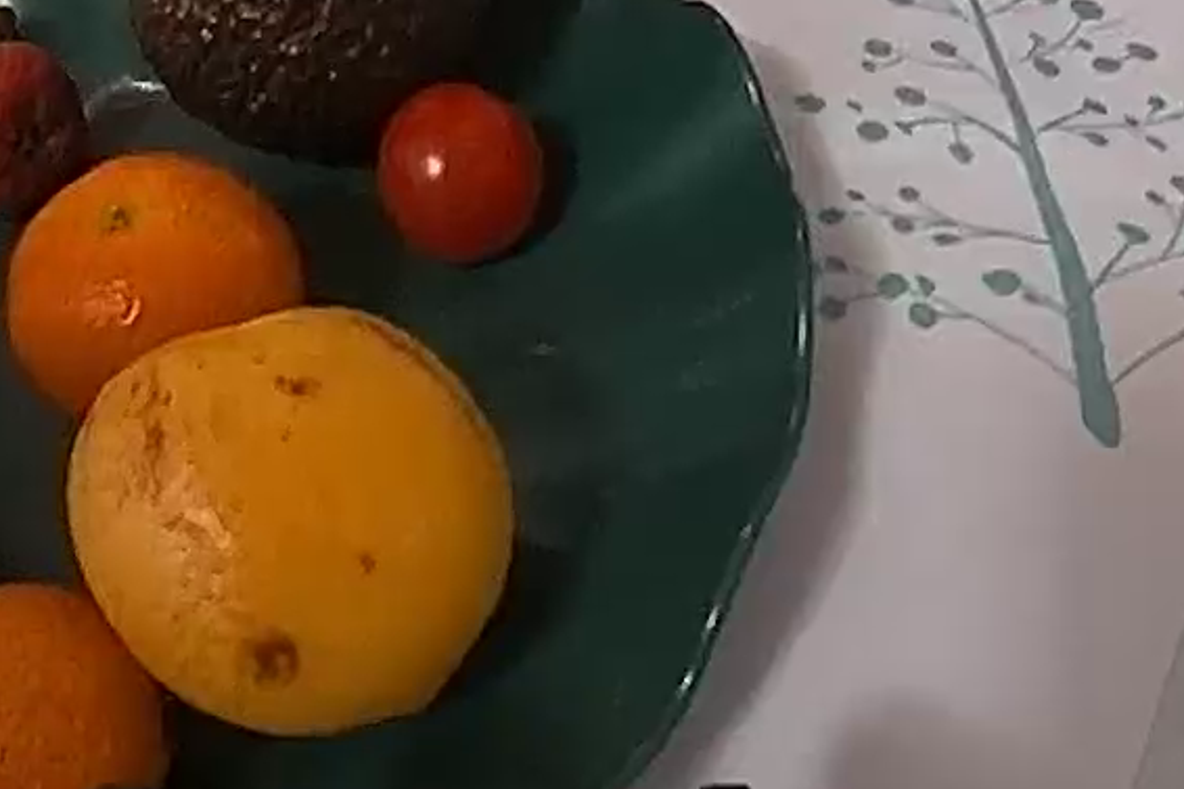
true width of the yellow fruit @ (283, 490) (centimetres)	5
farther of the yellow fruit @ (283, 490) and the dark green wavy plate @ (630, 350)	dark green wavy plate
